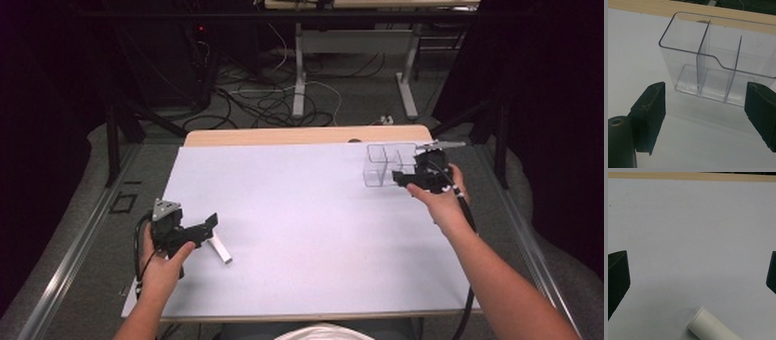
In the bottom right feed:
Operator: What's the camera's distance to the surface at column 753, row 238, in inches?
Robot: About 10.3 inches.
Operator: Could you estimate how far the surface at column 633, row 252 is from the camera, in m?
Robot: About 0.205 metres.
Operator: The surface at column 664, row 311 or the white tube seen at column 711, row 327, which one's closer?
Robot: The white tube seen at column 711, row 327.
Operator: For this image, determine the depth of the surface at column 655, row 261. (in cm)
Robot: About 20.1 centimetres.
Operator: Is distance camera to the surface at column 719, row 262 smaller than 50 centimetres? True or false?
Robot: True.
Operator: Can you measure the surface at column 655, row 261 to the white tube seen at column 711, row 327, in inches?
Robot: About 4.3 inches.
